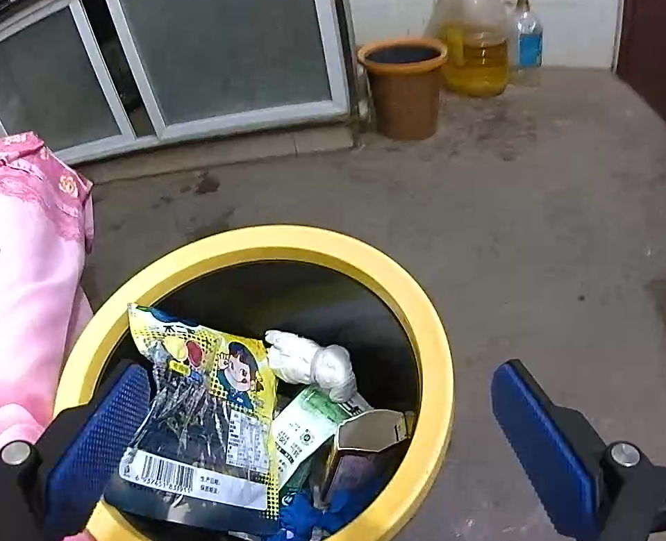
Operator: What's the range from the camera to the spot at pixel x=387, y=30? A rough figure will do.
Robot: ~149 centimeters.
Operator: Does the spot at pixel x=521, y=277 sit beyond the 200 centimeters mark from the camera?
Robot: Nope.
Operator: Estimate depth: the spot at pixel x=442, y=539. A rough figure will do.
Robot: ~54 centimeters.
Operator: camera to the spot at pixel x=275, y=136 distance pls
A rough figure will do.
Robot: ~126 centimeters.
Operator: Between the spot at pixel x=387, y=30 and the spot at pixel x=601, y=349, how far is it? A rough figure will do.
Robot: ~139 centimeters.
